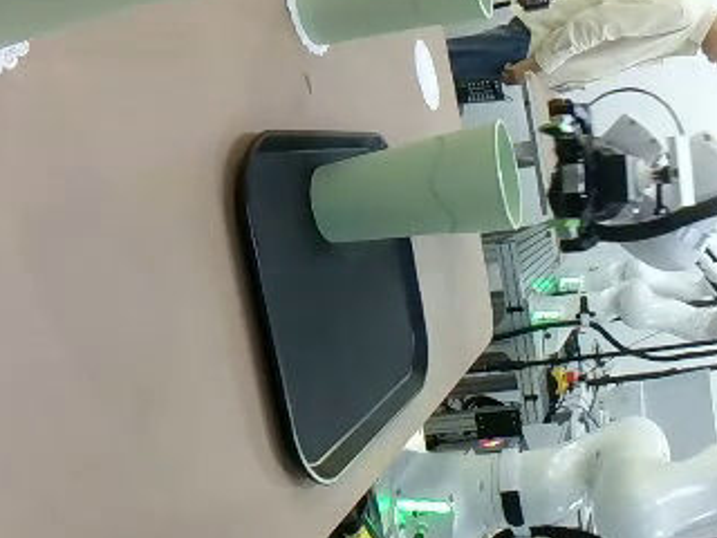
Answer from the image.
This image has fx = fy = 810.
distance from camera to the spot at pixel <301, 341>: 0.630 m
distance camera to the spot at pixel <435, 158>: 0.603 m
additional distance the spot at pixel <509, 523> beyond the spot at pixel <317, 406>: 0.399 m
